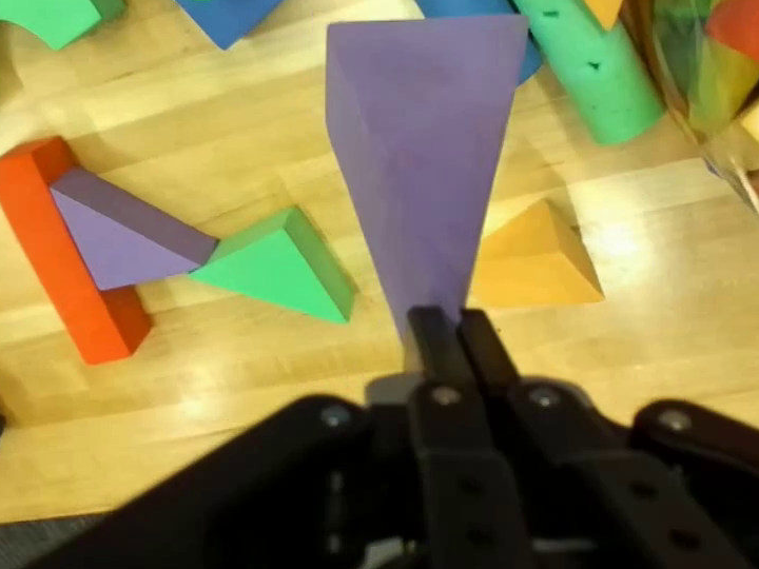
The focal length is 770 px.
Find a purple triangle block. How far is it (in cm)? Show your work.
Location: (137, 247)
Edges: (97, 285), (142, 200)
Size in pixels = sqrt((142 - 97)^2 + (285 - 200)^2) = 96 px
Physical size ≈ 6.0 cm
Depth = focal length * physical size / size in pixels = 770 * 6.0 / 96 = 48.1 cm
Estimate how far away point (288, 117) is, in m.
0.45
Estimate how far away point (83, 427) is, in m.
0.60
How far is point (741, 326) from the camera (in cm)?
46.6
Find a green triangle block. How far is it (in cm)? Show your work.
Location: (273, 265)
Edges: (268, 301), (296, 207)
Size in pixels = sqrt((296 - 268)^2 + (301 - 207)^2) = 98 px
Physical size ≈ 5.9 cm
Depth = focal length * physical size / size in pixels = 770 * 5.9 / 98 = 46.4 cm
